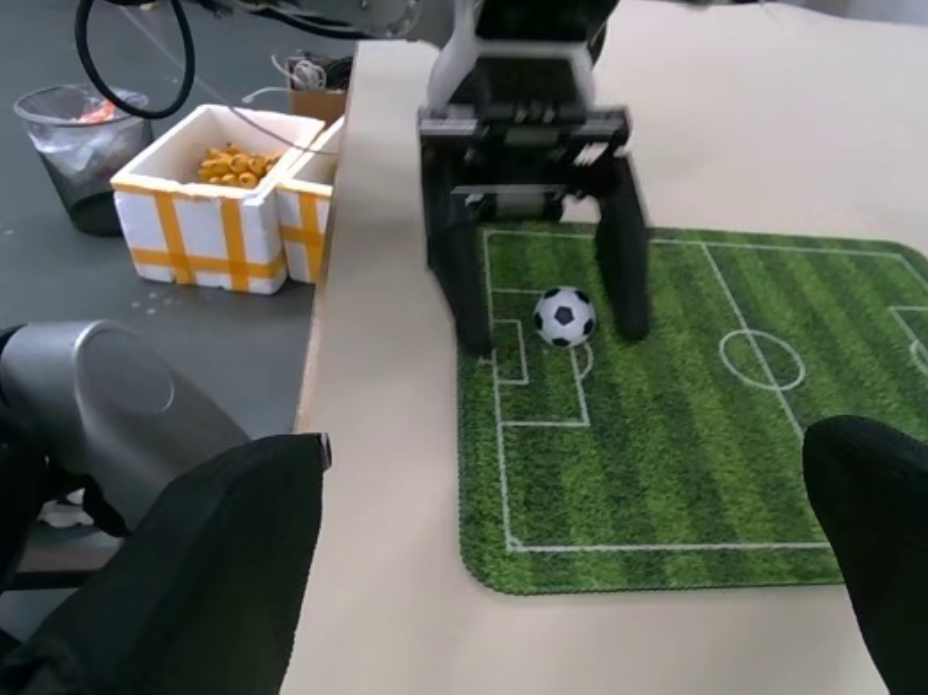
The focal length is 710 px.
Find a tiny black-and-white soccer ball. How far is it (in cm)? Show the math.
Position in the image: (565, 312)
Edge pixels: (534, 317), (595, 317)
Size in pixels = 595 - 534 = 61 px
Real size ≈ 2.1 cm
Depth = focal length × real size / size in pixels = 710 × 2.1 / 61 = 24.4 cm
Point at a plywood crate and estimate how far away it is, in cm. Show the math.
Position in the image: (194, 233)
Edge pixels: (112, 183), (275, 204)
Size in pixels = √((275 - 112)² + (204 - 183)²) = 164 px
Real size ≈ 31.6 cm
Depth = focal length × real size / size in pixels = 710 × 31.6 / 164 = 136.8 cm
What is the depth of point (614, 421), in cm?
23.1
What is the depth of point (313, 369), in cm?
23.5
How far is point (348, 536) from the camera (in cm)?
18.7
